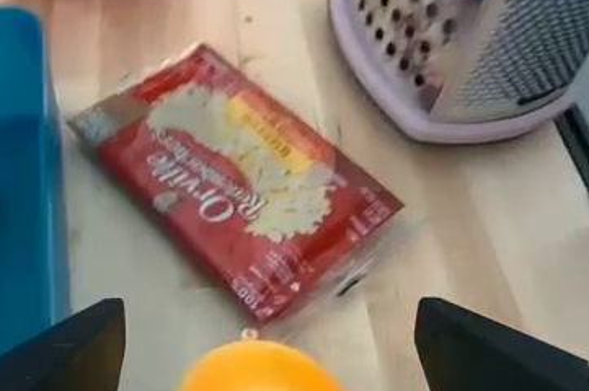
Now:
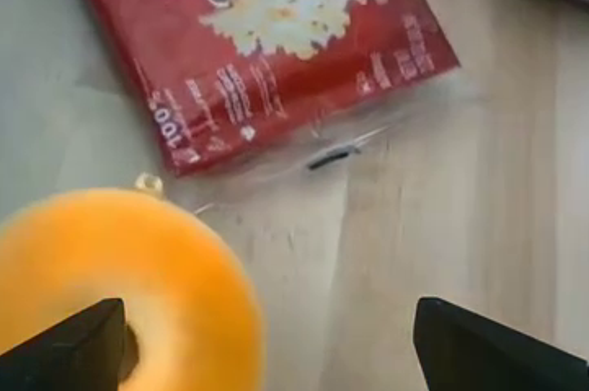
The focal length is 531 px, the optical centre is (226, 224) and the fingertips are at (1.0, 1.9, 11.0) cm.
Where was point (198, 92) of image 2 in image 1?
[258, 272]
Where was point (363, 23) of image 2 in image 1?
[338, 201]
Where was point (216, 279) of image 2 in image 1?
[311, 376]
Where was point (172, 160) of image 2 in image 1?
[256, 317]
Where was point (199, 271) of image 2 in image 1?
[300, 374]
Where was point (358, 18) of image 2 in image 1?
[334, 199]
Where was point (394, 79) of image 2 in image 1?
[368, 226]
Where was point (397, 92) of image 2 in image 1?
[373, 233]
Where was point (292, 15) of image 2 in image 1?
[295, 210]
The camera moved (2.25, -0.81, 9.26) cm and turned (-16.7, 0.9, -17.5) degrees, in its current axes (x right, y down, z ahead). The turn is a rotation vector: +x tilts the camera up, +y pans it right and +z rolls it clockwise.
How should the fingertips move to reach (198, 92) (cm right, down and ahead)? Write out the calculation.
Match in image 1: (258, 272)
Lens distortion: small
Without the rotation = (258, 272) rotated by (16.7, -0.9, 17.5) degrees = (258, 124)
Parallax in x = 258 − 198 = 60 px
Pixels from centre = 258 − 226 = 32 px
Depth = (focal length × move right − pixels from centre × move ahead) ÷ parallax = (531 × 2.25 − 32 × 9.26) ÷ 60 = (1194.75 − 296.32) ÷ 60 = 898.43 ÷ 60 = 15.0 cm
Right of the camera = (x − centre x) × depth ÷ focal length = (198 − 226) × 15.0 ÷ 531 = -0.8 cm
Down from the camera = (y − centre y) × depth ÷ focal length = (92 − 224) × 15.0 ÷ 531 = -3.7 cm
Offset = (right, down, depth) − fingertips = (-0.8, -3.7, 15.0) − (1.0, 1.9, 11.0) = (-1.8, -5.6, 4.0) cm
Between the fingers? no
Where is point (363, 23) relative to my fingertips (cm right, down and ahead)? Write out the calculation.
Match in image 1: (338, 201)
Lens distortion: small
Without the rotation = (338, 201) rotated by (16.7, -0.9, 17.5) degrees = (361, 78)
Parallax in y = 78 − 23 = 55 px
Pixels from centre = 78 − 224 = -146 px
Depth = (focal length × move down − pixels from centre × move ahead) ÷ parallax = (531 × (-0.81) − (-146) × 9.26) ÷ 55 = (-430.11 − (-1351.96)) ÷ 55 = 921.85 ÷ 55 = 16.8 cm
Right of the camera = (x − centre x) × depth ÷ focal length = (363 − 226) × 16.8 ÷ 531 = 4.3 cm
Down from the camera = (y − centre y) × depth ÷ focal length = (23 − 224) × 16.8 ÷ 531 = -6.4 cm
Offset = (right, down, depth) − fingertips = (4.3, -6.4, 16.8) − (1.0, 1.9, 11.0) = (3.3, -8.3, 5.8) cm
Between the fingers? no
